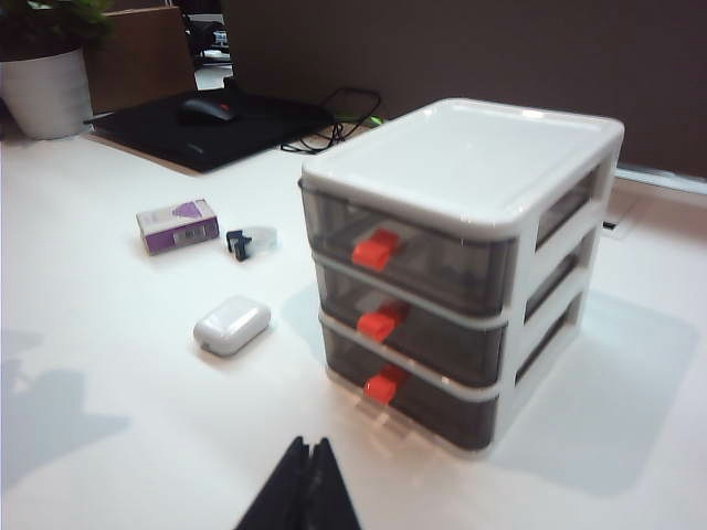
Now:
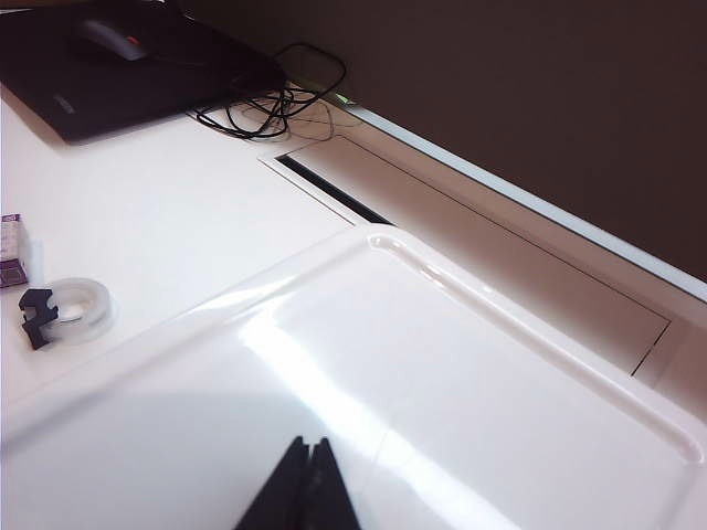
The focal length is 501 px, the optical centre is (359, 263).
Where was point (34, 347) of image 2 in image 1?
[240, 260]
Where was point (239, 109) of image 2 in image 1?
[308, 140]
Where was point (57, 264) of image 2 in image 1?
[232, 227]
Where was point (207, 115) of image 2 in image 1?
[289, 145]
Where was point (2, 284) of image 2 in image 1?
[205, 237]
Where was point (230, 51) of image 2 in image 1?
[289, 106]
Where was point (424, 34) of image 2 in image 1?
[434, 58]
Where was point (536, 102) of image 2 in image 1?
[518, 81]
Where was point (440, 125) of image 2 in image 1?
hidden
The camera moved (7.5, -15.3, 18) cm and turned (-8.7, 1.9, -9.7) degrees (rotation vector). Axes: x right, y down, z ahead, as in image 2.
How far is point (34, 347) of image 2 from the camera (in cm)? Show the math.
In image 1: (240, 260)
Lens distortion: small
With the camera's turn undone = (240, 260) rotated by (8.7, -1.9, 9.7) degrees = (229, 161)
Parallax in x = 229 − 34 = 195 px
Pixels from centre = 229 − 359 = -130 px
Depth = (focal length × move right − pixels from centre × move ahead) / parallax = (501 × 7.5 − (-130) × 18) / 195 = (3757.5 − (-2340)) / 195 = 6097.5 / 195 = 31.3 cm
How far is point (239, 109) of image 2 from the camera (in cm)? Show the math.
In image 1: (308, 140)
Lens distortion: small
With the camera's turn undone = (308, 140) rotated by (8.7, -1.9, 9.7) degrees = (317, 46)
Parallax in x = 317 − 239 = 78 px
Pixels from centre = 317 − 359 = -42 px
Depth = (focal length × move right − pixels from centre × move ahead) / parallax = (501 × 7.5 − (-42) × 18) / 78 = (3757.5 − (-756)) / 78 = 4513.5 / 78 = 57.9 cm
